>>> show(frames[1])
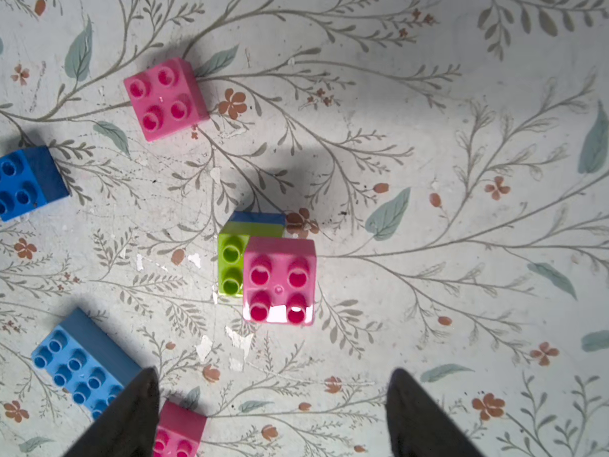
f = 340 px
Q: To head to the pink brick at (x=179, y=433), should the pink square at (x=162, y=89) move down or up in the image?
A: Down
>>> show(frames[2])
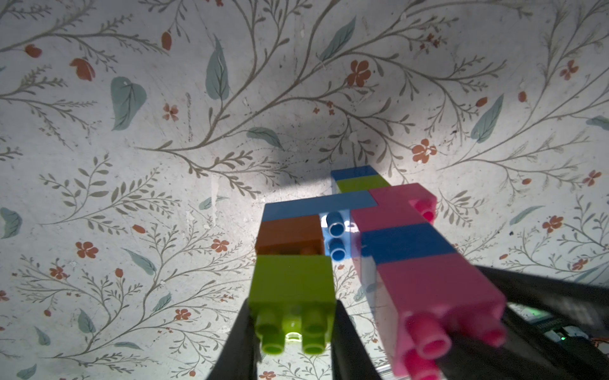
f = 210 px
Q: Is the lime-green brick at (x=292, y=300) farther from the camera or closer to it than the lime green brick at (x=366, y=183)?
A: Closer
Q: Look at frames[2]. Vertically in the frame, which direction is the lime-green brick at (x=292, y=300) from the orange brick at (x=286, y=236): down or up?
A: Down
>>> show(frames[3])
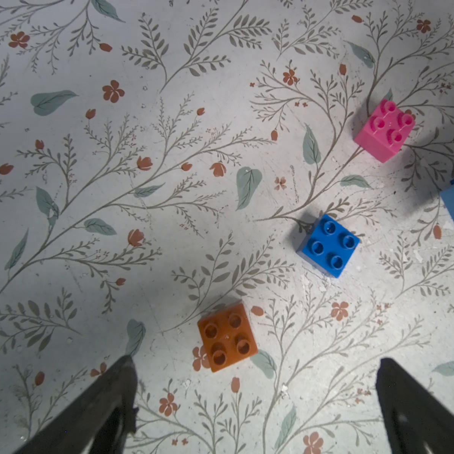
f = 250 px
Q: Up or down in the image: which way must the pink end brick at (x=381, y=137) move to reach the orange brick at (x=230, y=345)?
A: Down
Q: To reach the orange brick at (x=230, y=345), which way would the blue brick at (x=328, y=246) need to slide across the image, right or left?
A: Left
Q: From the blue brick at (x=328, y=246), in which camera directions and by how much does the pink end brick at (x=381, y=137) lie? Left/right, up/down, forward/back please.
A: 0.044 metres to the right, 0.077 metres up and 0.015 metres forward
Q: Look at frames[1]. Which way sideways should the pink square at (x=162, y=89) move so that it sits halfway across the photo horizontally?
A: Right
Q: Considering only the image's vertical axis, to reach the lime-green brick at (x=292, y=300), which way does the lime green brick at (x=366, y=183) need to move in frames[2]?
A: Down
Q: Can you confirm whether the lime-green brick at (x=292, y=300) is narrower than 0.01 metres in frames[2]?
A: No
